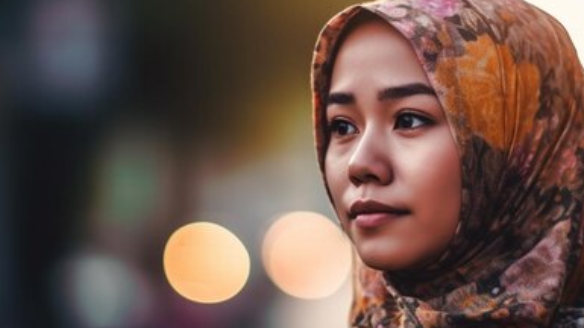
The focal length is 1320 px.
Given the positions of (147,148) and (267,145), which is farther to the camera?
(267,145)

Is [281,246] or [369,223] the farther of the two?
[281,246]

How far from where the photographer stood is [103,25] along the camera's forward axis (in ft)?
56.5

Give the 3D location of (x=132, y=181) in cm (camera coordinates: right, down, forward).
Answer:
(-223, 24, 1860)

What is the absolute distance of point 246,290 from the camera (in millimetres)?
17638

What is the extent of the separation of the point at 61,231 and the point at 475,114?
40.1ft

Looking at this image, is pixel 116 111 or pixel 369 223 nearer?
pixel 369 223

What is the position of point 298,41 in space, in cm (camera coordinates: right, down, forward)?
(11, -220, 2391)

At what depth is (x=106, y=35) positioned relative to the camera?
1733 centimetres

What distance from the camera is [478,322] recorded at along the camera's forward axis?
2.37 metres

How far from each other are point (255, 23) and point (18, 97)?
10457mm

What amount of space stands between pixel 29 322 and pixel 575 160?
10.5 meters

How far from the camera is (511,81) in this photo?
8.07 ft

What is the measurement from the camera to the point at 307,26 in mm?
23742

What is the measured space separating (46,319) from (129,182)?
227 inches

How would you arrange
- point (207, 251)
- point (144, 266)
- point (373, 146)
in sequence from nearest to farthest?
point (373, 146)
point (144, 266)
point (207, 251)

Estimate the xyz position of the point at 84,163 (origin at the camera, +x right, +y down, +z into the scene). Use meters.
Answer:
(-2.54, -0.01, 16.20)

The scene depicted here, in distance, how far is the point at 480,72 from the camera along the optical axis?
244cm

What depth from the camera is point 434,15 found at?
2481 mm

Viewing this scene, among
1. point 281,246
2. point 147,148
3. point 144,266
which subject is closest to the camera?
point 144,266

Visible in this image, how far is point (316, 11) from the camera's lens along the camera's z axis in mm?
24090

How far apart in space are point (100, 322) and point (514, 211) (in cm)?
1134

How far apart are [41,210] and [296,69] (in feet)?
35.2
